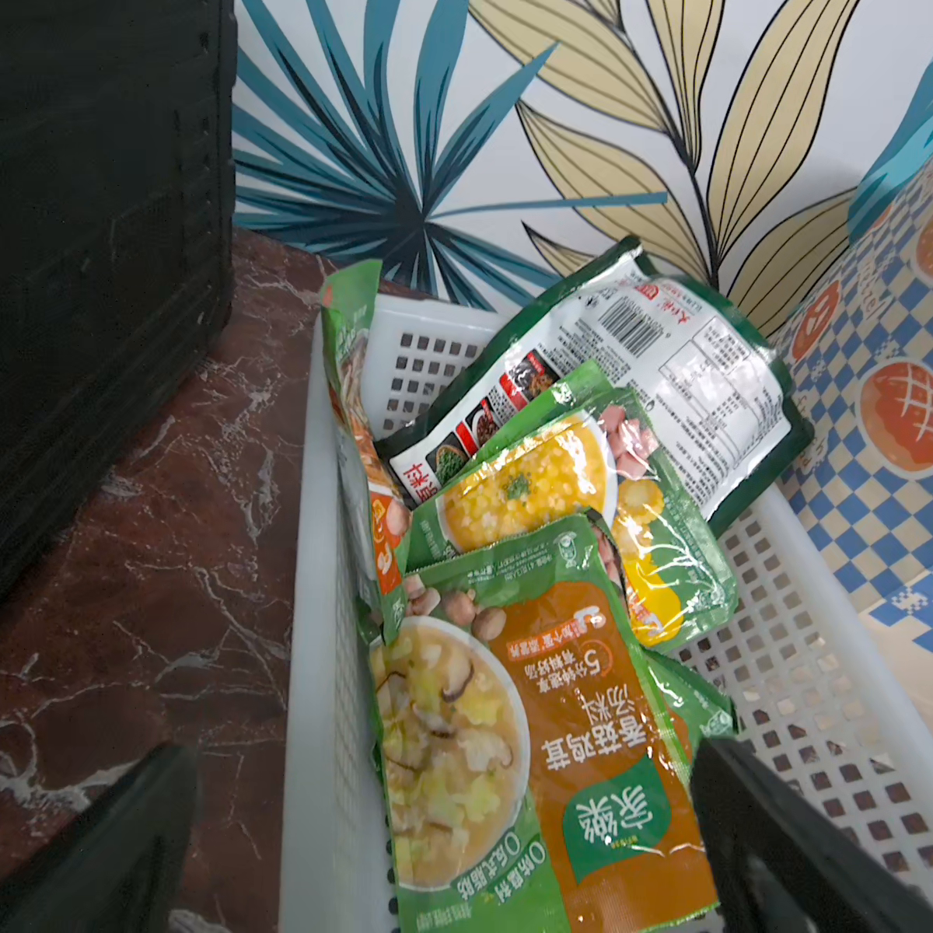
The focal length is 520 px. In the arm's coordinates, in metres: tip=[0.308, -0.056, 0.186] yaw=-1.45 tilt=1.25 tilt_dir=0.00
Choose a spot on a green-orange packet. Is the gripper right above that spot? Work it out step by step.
Green-orange packet: at (547, 728)
Where the gripper would land: (298, 891)
Offset right in the image ≈ 0.088 m
Offset up in the image ≈ 0.049 m
Image right, in the arm's axes = (cos(yaw), sin(yaw)) = (cos(-1.45), sin(-1.45)) = (0.121, -0.993)
Image up, in the arm's axes = (-sin(yaw), cos(yaw)) = (0.993, 0.121)
Move = offset right × image right + offset up × image up = 0.088 × (0.121, -0.993) + 0.049 × (0.993, 0.121) = (0.059, -0.081) m
Goal = tip + move = (0.308, -0.056) + (0.059, -0.081) = (0.367, -0.137) m
Distance to move = √(0.059² + (-0.081)²) = 0.100 m
Lined up (within 0.02 m)? 0.100 ≥ 0.02, so no
